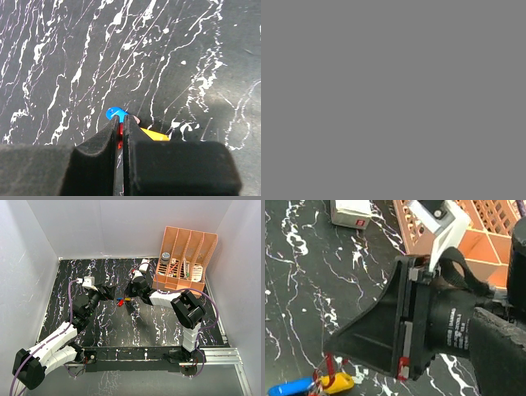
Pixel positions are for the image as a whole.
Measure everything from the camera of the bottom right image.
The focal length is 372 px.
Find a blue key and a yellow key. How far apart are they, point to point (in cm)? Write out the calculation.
Blue key: pixel (291, 388), depth ≈ 37.0 cm
Yellow key: pixel (338, 382), depth ≈ 38.8 cm
Difference in the image plane ≈ 4.6 cm
Depth difference = 38.8 - 37.0 = 1.8 cm
Straight-line distance = √(difference in the image plane² + depth difference²) = √(4.6² + 1.8²) = 4.9 cm
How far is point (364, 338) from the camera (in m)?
0.318
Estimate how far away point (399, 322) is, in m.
0.286
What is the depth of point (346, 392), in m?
0.399
